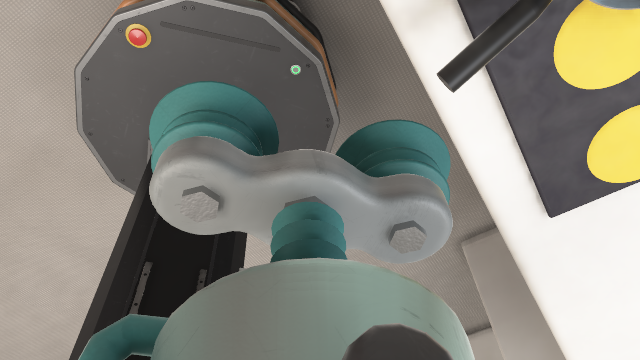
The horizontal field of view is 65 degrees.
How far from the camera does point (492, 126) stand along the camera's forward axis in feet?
1.76

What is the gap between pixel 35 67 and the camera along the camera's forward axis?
1251 mm

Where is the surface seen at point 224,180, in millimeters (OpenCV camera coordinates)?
(-20, 0, 106)

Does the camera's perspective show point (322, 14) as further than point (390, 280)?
Yes

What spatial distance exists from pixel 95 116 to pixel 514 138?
2.816 feet

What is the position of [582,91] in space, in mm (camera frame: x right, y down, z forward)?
(263, -89, 501)

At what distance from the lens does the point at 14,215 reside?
153.8cm

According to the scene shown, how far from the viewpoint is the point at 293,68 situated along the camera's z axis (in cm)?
100.5

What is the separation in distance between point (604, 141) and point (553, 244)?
0.17m

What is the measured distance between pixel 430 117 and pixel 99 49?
2.779 feet

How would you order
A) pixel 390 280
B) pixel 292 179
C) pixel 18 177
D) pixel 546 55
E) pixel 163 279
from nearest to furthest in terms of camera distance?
pixel 390 280
pixel 292 179
pixel 546 55
pixel 163 279
pixel 18 177

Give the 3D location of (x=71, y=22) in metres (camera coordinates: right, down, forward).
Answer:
(-0.589, -0.374, 1.187)

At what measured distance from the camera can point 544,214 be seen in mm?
617

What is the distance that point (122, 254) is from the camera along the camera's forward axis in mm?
831

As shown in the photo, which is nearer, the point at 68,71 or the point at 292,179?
the point at 292,179

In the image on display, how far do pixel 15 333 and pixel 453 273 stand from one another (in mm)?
1645

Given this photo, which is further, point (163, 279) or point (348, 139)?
point (163, 279)

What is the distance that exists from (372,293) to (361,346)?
0.02 meters

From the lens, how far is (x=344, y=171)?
0.11 m

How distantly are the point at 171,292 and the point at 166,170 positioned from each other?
2.436 ft

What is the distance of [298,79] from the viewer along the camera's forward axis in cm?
102.2

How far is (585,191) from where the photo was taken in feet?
1.91

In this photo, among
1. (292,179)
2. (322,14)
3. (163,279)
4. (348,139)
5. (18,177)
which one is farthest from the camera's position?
(18,177)
